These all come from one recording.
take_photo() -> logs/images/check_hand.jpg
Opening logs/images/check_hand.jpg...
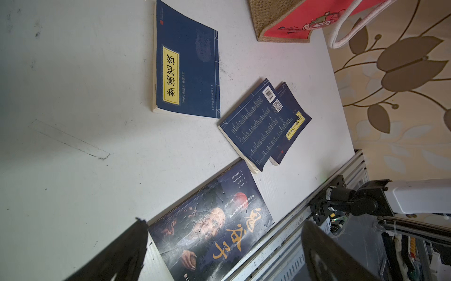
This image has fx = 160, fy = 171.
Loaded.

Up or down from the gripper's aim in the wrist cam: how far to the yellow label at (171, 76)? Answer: up by 57 mm
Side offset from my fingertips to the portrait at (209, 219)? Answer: left by 28 mm
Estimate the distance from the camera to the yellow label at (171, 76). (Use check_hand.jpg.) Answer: approximately 276 mm
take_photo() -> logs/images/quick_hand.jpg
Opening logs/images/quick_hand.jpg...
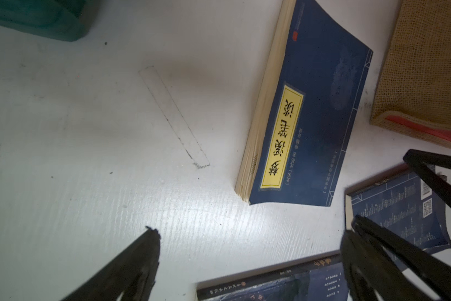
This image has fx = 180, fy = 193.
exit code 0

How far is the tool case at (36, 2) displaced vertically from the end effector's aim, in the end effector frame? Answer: up by 101 mm
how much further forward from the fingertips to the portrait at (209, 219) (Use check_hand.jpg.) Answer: approximately 130 mm
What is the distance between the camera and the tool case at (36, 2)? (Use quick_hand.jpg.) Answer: approximately 82 mm
